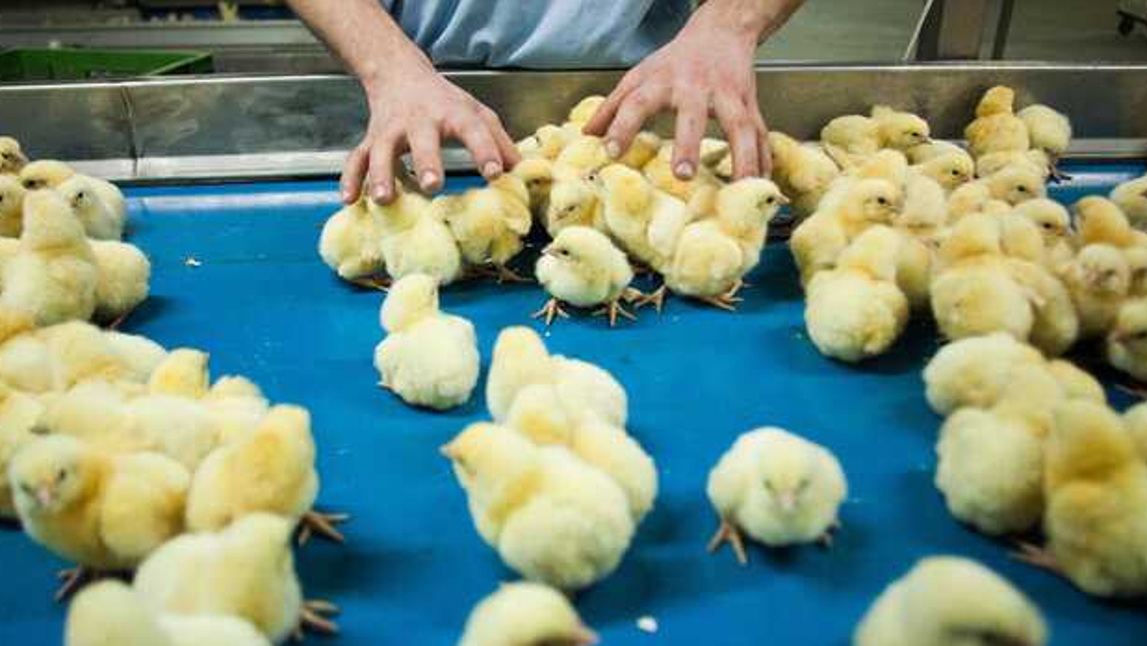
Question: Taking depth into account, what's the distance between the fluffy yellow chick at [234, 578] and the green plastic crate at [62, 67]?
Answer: Approximately 90.1cm

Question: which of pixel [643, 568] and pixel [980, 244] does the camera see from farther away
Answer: Pixel [980, 244]

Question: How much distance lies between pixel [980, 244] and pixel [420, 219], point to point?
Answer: Approximately 32.7cm

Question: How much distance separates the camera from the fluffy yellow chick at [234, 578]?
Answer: Approximately 34.5cm

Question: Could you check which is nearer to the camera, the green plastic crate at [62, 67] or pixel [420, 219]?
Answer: Pixel [420, 219]

